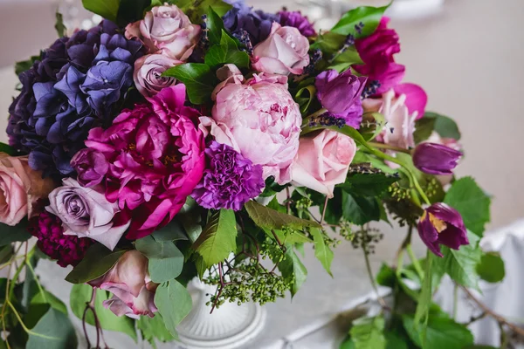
### Wider than 4 cm? I mean the rose bud at (128, 286). Write 1 for yes and 0 for no.
1

### Wider than 9.8 cm? I mean the magenta peony at (153, 159). Write 1 for yes and 0 for no.
1

### How long is the lavender rose at (87, 213) in actual size?
approx. 7.7 cm

